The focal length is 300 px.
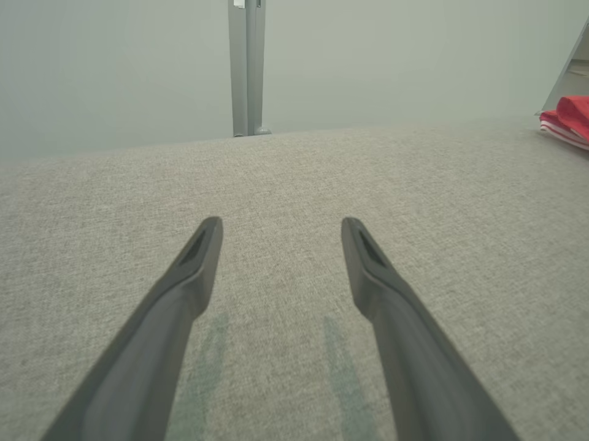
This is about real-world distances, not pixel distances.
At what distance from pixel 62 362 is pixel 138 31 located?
52.8cm

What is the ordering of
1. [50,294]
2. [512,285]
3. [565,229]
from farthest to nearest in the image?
[565,229], [512,285], [50,294]

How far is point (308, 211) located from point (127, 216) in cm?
11.4

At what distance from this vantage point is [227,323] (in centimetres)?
12.8

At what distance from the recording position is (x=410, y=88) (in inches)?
29.16

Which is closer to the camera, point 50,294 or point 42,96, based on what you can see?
point 50,294

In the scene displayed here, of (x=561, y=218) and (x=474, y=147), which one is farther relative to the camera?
(x=474, y=147)

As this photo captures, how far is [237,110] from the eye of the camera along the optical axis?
59.9cm

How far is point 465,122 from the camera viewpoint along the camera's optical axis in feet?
1.317

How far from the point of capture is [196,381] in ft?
0.357

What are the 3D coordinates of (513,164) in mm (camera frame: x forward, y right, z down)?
(286, 204, -53)

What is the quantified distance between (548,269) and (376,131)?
0.218m

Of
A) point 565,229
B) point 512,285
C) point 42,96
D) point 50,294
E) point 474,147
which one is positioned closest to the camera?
point 50,294

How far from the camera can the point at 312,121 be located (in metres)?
0.692

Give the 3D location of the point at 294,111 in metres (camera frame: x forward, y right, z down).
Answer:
(0.659, -0.001, -0.245)

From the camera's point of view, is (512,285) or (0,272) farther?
(512,285)

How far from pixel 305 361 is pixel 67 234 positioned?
147mm

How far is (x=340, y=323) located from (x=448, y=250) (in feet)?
0.282

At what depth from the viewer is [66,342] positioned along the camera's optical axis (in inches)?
4.45

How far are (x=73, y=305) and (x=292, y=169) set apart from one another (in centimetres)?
17.2

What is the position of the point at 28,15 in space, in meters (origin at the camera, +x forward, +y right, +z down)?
(0.381, -0.391, -0.304)

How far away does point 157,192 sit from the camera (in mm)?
200

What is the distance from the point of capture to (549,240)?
0.195 meters
